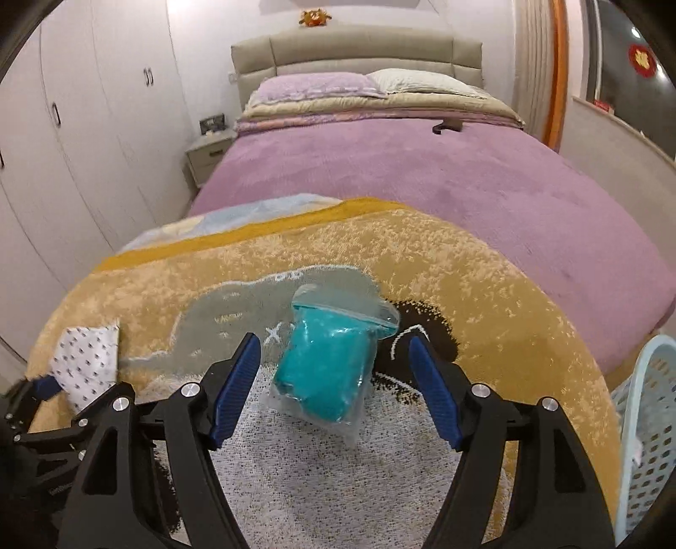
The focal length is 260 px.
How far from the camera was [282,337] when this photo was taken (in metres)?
0.145

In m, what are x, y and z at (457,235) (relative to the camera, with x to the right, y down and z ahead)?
(0.092, -0.030, 0.184)

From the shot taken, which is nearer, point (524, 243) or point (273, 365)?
point (273, 365)

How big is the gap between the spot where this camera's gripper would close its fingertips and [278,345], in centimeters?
3.7

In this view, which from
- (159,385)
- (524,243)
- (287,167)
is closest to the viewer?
(159,385)

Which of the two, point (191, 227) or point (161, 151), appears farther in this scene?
point (161, 151)

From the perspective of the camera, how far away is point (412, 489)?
0.086m

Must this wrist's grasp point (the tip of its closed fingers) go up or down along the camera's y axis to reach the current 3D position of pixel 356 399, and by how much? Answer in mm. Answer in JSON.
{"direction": "down", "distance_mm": 19}

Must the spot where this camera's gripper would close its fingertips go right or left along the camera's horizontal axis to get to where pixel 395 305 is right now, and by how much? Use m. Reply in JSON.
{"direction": "right", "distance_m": 0.033}

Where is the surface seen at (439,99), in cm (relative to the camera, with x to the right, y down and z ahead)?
(57.1, -98.1, 113.2)

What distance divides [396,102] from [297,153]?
699 mm

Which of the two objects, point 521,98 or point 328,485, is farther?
point 521,98

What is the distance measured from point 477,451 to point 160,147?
1.983 m

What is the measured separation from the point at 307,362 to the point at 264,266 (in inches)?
3.57

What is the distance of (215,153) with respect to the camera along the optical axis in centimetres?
161.7

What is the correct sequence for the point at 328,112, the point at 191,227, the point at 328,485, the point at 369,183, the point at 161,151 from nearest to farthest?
the point at 328,485 → the point at 191,227 → the point at 369,183 → the point at 328,112 → the point at 161,151

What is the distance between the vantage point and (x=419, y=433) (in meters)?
0.104

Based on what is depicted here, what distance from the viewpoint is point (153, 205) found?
1.290 m

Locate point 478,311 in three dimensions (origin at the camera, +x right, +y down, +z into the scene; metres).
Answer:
(0.086, 0.023, 0.141)

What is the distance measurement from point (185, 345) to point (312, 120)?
1.294m

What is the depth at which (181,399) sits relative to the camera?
0.066m

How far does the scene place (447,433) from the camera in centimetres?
6.7

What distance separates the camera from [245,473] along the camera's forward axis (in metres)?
0.096

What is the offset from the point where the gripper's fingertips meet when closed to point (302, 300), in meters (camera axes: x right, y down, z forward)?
(-0.020, -0.022, 0.009)

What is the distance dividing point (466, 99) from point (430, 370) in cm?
167.5

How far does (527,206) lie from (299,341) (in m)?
0.729

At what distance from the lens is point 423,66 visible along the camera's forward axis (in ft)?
4.539
